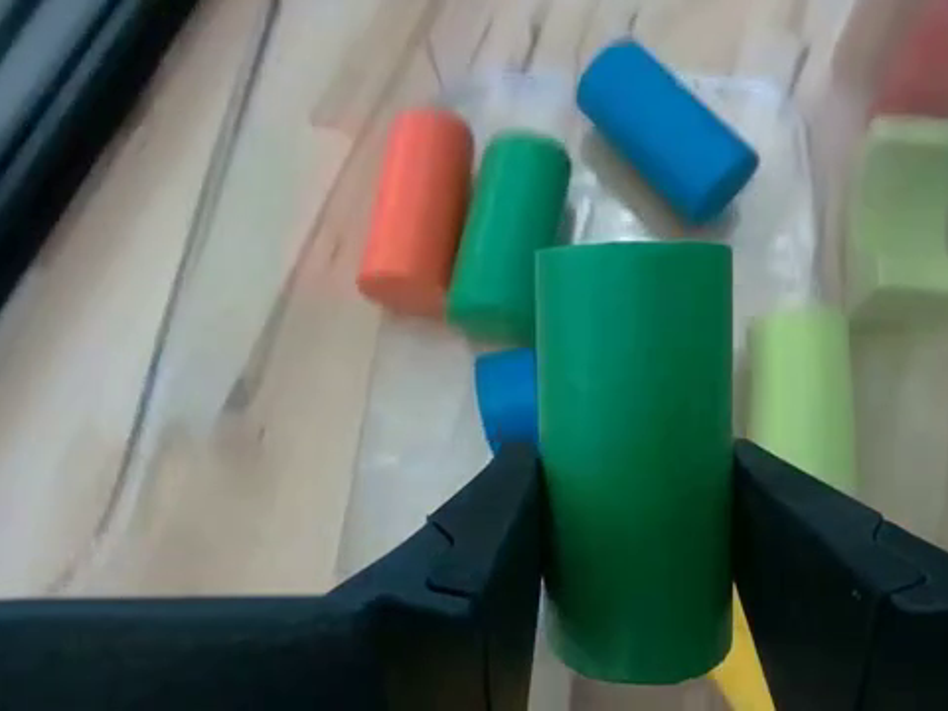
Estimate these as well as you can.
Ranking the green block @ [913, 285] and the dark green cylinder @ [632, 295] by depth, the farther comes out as the green block.
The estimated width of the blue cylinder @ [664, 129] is 28 millimeters.
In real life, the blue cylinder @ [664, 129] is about 65 millimeters long.
